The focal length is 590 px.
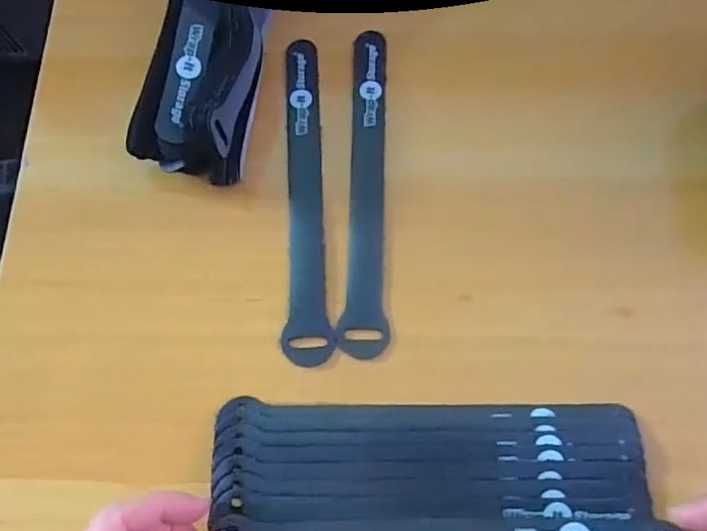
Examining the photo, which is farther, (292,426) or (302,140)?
(302,140)

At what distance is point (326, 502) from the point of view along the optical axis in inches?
10.73

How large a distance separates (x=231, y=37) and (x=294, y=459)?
0.764ft

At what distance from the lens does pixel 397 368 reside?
0.296 meters

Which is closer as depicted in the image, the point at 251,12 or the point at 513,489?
the point at 513,489

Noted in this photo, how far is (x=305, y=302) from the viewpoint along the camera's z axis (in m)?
0.313

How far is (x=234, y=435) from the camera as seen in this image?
28.5cm

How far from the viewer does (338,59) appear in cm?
37.5

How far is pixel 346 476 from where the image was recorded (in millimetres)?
277

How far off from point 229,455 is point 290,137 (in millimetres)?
185

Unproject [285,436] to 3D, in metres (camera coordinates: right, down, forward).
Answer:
(-0.033, 0.083, 0.286)

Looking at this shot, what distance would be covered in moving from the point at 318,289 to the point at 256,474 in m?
0.098

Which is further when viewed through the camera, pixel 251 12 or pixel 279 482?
pixel 251 12

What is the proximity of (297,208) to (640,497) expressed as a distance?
22.4 cm

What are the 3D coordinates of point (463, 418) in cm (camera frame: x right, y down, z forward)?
(5.3, 7.4, 28.3)

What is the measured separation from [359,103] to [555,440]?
0.719 ft

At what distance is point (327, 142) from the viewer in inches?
13.86

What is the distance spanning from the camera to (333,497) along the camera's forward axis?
273 mm

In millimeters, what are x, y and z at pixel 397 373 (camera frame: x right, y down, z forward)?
(22, 54, 295)

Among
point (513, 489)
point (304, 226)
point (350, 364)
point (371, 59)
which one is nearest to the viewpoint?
point (513, 489)

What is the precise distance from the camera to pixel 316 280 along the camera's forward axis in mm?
318

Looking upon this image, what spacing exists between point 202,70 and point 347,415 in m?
0.205

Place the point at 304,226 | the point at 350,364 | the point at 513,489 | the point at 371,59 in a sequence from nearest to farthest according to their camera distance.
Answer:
1. the point at 513,489
2. the point at 350,364
3. the point at 304,226
4. the point at 371,59
